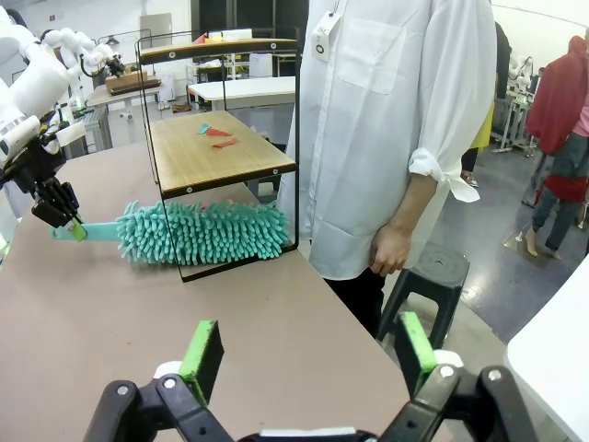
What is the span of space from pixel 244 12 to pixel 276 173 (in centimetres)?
586.2

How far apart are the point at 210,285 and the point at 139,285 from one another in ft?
0.40

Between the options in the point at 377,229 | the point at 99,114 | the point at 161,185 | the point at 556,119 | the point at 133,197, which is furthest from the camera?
the point at 99,114

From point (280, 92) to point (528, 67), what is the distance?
365.2 cm

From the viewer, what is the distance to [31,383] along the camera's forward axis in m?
0.32

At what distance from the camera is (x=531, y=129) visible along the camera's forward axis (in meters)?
1.55

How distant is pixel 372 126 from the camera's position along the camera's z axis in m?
0.56

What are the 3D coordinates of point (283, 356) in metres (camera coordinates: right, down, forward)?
(-0.015, 0.160, 0.399)

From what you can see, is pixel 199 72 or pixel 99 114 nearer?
pixel 99 114

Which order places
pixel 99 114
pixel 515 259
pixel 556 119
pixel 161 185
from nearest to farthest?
pixel 161 185
pixel 556 119
pixel 515 259
pixel 99 114

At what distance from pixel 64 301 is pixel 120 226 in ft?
0.54

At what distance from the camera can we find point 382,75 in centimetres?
52.4

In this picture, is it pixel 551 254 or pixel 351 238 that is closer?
pixel 351 238

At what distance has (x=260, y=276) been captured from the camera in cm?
52.5

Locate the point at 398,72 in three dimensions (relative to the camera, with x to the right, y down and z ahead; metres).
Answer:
(0.180, -0.278, 0.518)

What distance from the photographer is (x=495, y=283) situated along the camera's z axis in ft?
5.47

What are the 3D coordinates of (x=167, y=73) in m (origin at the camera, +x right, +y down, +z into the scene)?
(-1.975, -2.411, 4.426)

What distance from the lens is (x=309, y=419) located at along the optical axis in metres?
0.33

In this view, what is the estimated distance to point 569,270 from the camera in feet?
5.71

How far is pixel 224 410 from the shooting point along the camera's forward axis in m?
0.33

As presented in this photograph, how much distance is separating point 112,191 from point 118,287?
0.39m

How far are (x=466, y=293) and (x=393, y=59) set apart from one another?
4.849 feet

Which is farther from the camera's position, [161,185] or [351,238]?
[351,238]
